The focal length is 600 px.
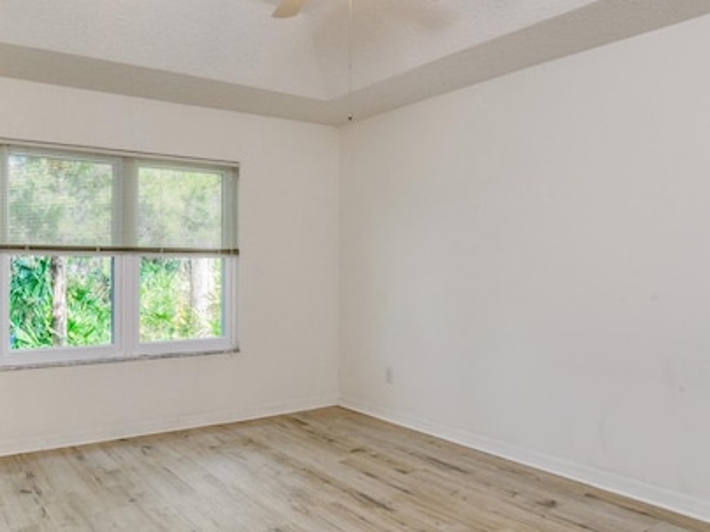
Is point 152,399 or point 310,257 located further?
point 310,257

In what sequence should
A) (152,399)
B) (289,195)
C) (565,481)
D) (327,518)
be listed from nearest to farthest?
(327,518)
(565,481)
(152,399)
(289,195)

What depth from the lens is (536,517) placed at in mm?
2989

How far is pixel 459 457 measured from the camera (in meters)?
3.86

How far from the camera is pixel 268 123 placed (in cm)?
476

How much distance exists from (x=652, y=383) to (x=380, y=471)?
5.01ft

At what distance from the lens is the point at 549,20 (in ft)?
10.1

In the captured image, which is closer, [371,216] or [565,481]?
[565,481]

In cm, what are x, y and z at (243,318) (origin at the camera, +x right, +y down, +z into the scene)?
(-88, 41, 462)

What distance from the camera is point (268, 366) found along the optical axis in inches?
187

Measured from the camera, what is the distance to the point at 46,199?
374cm

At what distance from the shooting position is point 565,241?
364cm

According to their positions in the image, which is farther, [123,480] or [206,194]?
[206,194]

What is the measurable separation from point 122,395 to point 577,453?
2914mm

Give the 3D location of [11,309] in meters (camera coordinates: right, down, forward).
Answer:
(-2.22, 0.28, 3.66)

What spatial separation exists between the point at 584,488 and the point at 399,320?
1735 mm

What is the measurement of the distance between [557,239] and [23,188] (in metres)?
3.33

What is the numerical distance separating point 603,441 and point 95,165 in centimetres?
357

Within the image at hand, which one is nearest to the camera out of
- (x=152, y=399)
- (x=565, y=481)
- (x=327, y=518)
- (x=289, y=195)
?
(x=327, y=518)

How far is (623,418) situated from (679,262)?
88 centimetres

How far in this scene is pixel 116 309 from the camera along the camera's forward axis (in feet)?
13.3

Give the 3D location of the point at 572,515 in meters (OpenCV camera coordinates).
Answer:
(1.04, 1.21, 3.03)

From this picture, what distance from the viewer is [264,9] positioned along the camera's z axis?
3.72 m
